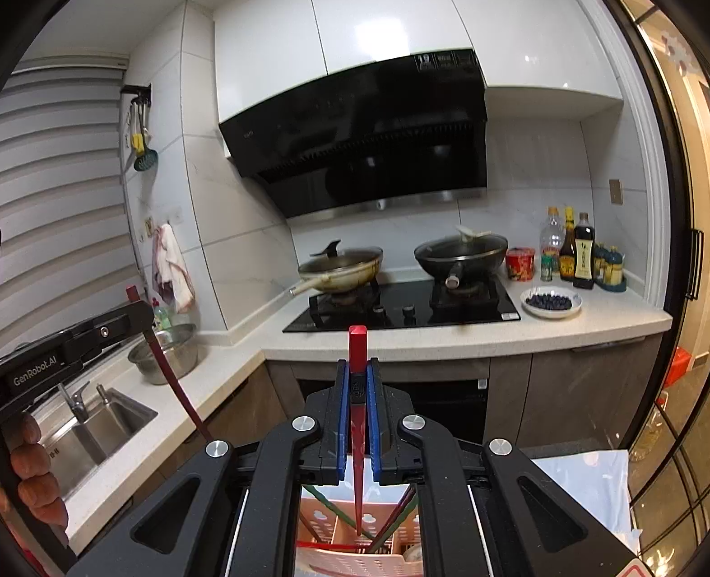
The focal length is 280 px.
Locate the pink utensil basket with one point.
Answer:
(357, 552)

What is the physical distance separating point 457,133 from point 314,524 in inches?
41.71

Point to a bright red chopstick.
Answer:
[358,430]

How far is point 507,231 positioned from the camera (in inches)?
41.01

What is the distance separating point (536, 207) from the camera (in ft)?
3.173

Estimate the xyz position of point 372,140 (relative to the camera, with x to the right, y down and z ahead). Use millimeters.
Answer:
(55, -489, 834)

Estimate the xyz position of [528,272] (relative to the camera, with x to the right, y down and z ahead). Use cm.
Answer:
(66.1, -6.6, 92.0)

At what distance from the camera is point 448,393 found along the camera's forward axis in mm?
718

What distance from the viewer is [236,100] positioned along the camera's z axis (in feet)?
2.589

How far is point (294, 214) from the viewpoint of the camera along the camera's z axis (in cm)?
122.3

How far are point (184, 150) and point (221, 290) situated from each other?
1.645 feet

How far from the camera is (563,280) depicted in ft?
2.774

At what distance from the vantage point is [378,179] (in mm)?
1033

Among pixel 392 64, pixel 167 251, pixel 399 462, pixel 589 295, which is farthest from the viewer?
pixel 167 251

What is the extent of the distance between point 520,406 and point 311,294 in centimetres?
100.0

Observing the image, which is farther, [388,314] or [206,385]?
[388,314]

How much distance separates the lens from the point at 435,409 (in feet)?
2.456

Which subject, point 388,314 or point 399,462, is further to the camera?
point 388,314

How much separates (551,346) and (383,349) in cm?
44.4
